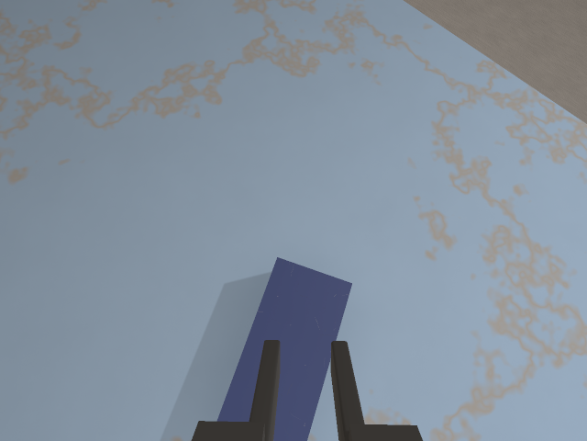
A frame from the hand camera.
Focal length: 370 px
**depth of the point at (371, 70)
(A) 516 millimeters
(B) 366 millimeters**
(B)

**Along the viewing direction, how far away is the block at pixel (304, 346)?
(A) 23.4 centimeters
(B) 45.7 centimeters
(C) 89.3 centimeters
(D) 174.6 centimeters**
(A)

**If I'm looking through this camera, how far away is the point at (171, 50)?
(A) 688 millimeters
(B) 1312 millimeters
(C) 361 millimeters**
(C)

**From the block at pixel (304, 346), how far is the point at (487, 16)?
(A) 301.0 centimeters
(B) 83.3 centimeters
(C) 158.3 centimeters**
(C)

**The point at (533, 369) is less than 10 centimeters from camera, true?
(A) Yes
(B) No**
(B)

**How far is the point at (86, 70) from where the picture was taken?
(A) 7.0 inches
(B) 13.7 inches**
(B)

